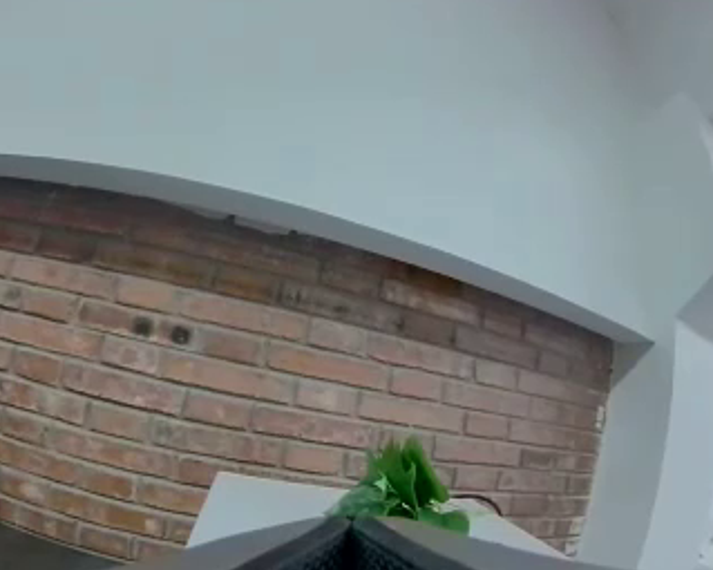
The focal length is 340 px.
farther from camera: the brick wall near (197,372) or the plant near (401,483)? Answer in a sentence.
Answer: Ranking the brick wall near (197,372) and the plant near (401,483) by depth, the farther comes out as the brick wall.
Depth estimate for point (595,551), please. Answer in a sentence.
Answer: The z-distance from the camera to point (595,551) is 596 millimetres.
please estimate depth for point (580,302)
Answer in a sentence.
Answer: Point (580,302) has a depth from the camera of 634 millimetres.
